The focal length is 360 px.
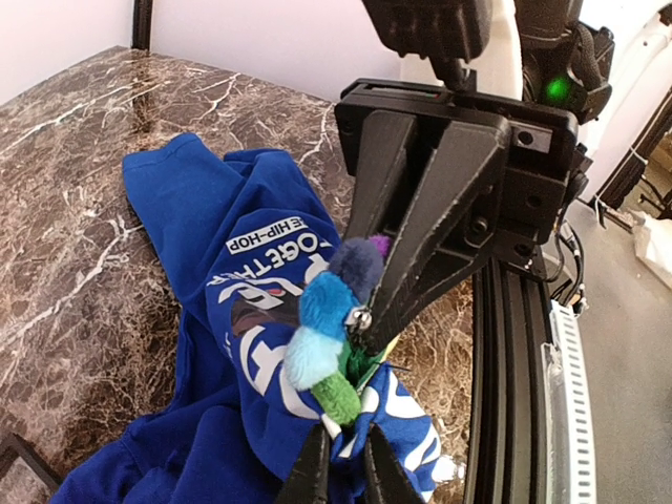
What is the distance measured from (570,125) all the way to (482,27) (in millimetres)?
53

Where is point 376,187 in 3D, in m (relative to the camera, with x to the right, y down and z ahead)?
(0.015, -0.020, 0.115)

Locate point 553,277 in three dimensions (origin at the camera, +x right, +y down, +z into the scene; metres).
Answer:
(0.284, 0.035, 0.397)

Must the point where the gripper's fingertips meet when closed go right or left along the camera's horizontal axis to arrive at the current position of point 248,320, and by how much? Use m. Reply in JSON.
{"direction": "left", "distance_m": 0.035}

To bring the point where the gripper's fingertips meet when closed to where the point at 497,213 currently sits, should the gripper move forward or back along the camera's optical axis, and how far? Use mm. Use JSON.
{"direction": "forward", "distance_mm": 40}

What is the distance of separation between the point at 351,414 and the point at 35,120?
0.534 metres

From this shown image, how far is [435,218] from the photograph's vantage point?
0.342 feet

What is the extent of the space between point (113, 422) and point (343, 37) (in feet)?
1.990

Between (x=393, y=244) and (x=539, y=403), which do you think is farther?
(x=539, y=403)

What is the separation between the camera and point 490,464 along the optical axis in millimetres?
235

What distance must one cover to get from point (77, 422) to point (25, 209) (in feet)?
0.734

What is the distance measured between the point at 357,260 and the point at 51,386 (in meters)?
0.238

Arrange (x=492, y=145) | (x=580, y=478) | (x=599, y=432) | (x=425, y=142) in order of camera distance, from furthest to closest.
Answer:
(x=599, y=432) > (x=580, y=478) > (x=425, y=142) > (x=492, y=145)

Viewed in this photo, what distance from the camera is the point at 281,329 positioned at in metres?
0.129

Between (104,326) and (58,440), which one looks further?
(104,326)

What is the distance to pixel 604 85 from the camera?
0.166 m

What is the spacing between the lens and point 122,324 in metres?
0.234

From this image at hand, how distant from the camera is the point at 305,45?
1.837 feet

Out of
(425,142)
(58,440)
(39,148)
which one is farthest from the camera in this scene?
(39,148)

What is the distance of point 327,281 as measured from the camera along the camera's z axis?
0.089m

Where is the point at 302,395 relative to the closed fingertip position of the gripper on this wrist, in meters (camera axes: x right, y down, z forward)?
(-0.010, -0.012, 0.006)

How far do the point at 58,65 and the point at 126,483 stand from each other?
64.2 centimetres

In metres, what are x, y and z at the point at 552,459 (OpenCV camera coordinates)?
(0.198, 0.185, 0.240)

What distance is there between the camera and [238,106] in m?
0.480

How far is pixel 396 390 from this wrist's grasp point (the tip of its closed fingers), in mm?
25

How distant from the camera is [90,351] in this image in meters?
0.213

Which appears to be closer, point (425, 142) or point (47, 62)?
point (425, 142)
